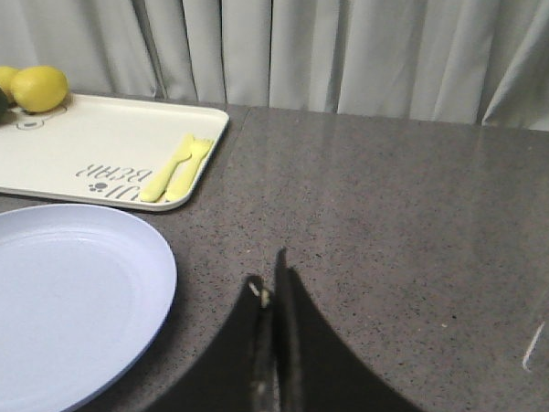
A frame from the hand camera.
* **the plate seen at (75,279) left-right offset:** left by 17 cm
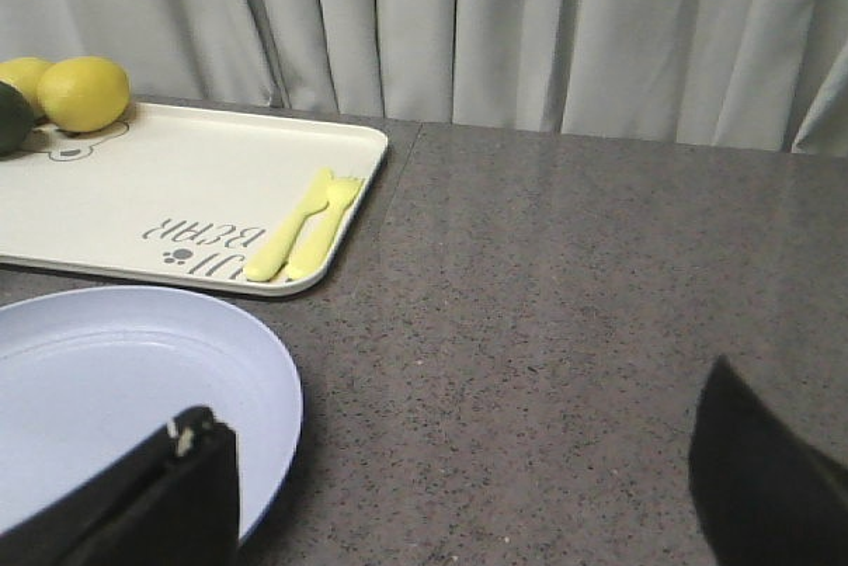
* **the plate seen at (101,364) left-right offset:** left by 20 cm
